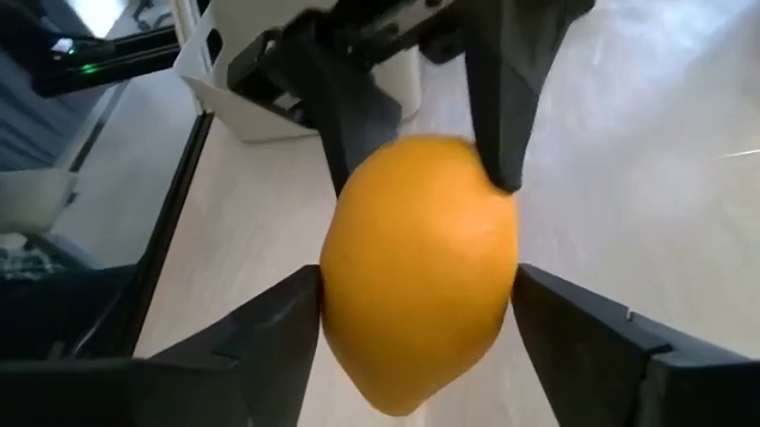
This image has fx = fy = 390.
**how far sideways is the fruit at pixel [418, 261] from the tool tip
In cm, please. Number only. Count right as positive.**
-0.3

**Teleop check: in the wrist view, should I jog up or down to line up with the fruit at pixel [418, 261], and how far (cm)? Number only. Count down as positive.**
-1.4

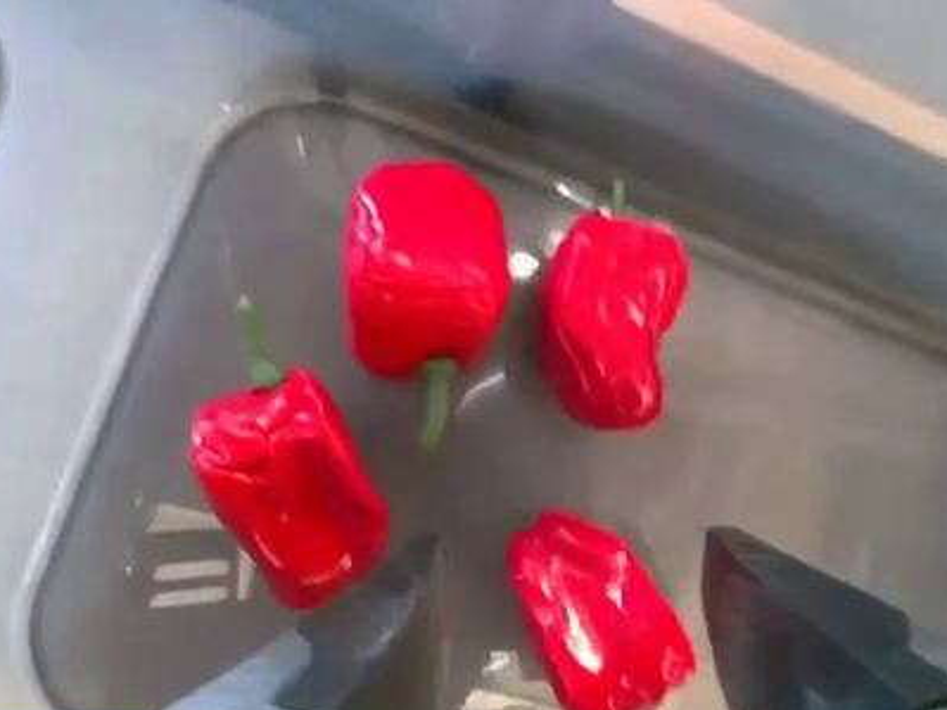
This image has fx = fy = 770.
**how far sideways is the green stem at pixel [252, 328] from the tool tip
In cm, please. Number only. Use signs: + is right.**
-5.9

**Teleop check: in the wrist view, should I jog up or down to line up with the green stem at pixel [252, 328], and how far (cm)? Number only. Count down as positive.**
-2.3

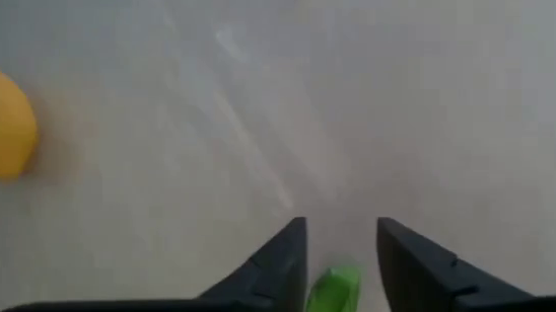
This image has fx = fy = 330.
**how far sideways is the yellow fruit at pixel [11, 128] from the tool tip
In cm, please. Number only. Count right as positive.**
-18.9

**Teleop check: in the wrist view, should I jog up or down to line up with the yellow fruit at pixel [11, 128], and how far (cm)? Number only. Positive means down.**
-1.4

